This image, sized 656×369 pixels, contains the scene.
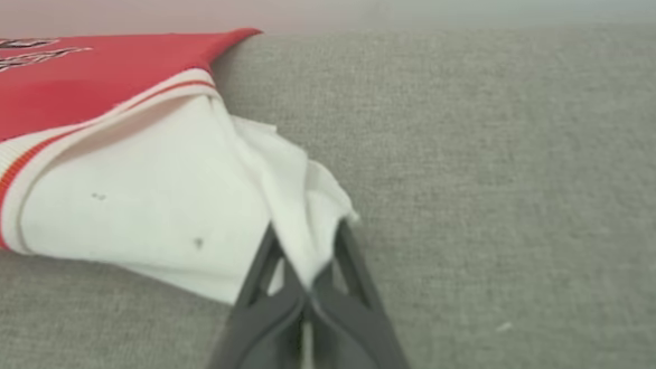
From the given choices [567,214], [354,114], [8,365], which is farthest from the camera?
[354,114]

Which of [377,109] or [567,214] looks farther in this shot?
[377,109]

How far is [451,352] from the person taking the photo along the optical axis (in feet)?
0.480

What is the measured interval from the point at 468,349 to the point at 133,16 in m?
0.356

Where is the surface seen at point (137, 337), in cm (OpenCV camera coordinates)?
(-5.4, 4.3, 15.0)

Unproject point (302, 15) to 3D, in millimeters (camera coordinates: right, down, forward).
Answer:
(-19, -124, 400)

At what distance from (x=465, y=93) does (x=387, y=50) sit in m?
0.044

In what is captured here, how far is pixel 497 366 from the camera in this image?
0.144 meters

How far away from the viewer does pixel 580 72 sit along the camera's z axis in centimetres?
22.9

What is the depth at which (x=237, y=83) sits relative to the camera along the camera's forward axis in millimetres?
232

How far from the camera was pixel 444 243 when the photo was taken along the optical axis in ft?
0.556

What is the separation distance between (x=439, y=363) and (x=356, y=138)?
8.9cm

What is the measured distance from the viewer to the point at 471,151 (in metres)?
0.196

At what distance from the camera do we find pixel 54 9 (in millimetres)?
397

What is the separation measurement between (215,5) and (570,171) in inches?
11.45

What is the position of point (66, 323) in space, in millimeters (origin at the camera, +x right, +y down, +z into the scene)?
(-76, 40, 153)

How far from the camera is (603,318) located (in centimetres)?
15.2

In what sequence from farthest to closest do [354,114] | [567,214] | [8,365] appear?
[354,114] > [567,214] > [8,365]

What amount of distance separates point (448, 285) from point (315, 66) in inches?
4.69

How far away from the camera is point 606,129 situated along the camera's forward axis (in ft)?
0.667

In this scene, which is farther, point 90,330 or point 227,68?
point 227,68

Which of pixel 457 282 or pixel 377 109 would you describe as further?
pixel 377 109
